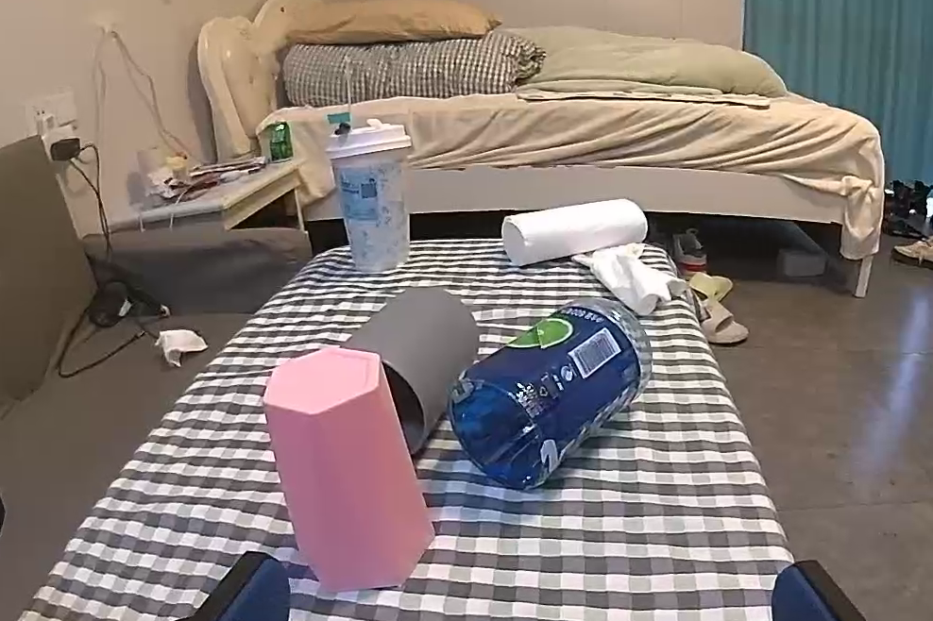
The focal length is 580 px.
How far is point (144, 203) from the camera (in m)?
1.182
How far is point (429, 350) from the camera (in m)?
0.319
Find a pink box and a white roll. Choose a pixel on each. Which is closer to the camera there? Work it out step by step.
Pink box: pixel (352, 492), depth: about 22.1 cm
White roll: pixel (604, 224), depth: about 57.2 cm
Depths: 22.1 < 57.2
Closer to the camera: pink box
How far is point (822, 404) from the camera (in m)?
1.237
